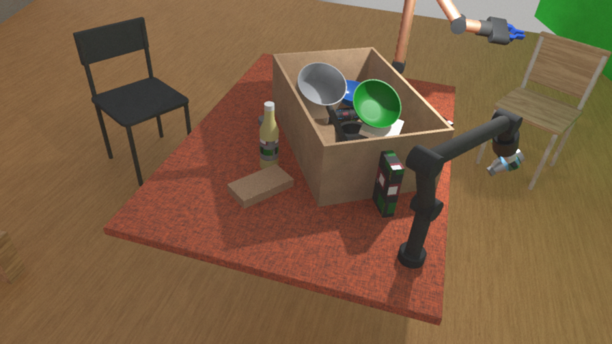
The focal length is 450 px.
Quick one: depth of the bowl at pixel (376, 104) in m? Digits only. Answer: 1.46
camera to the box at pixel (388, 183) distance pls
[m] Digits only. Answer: 1.24
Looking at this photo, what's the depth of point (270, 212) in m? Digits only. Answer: 1.31
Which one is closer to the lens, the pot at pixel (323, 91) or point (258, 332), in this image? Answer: pot at pixel (323, 91)
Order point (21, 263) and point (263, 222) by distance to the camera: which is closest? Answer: point (263, 222)
